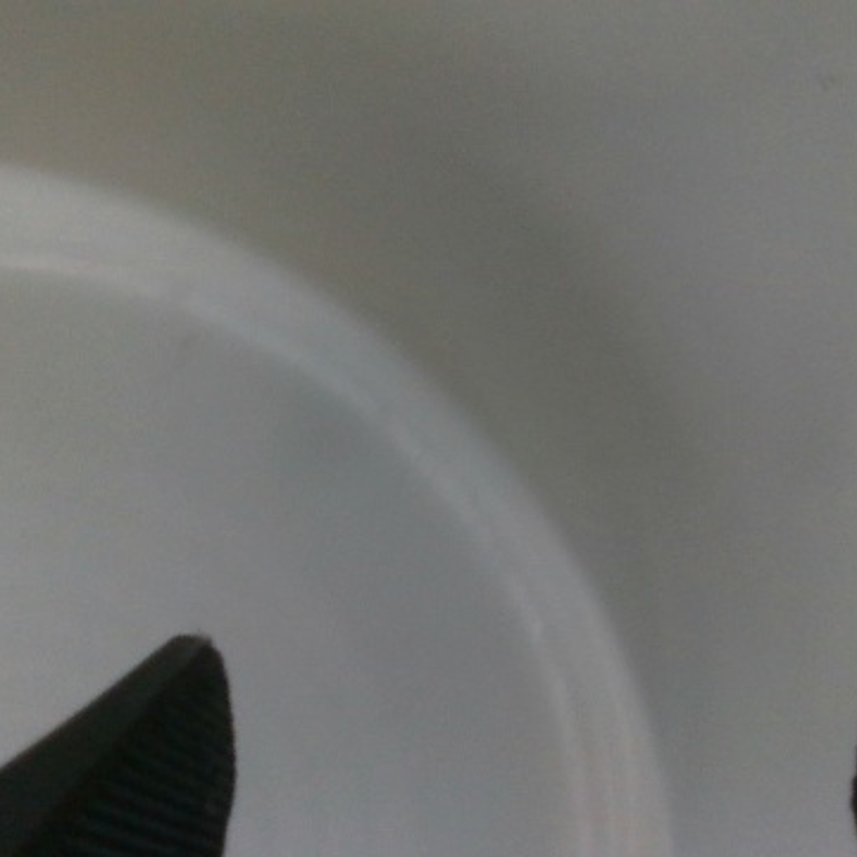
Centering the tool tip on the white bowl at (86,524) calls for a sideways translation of 6.3 cm to the left.
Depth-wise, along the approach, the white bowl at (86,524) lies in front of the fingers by 3.8 cm.
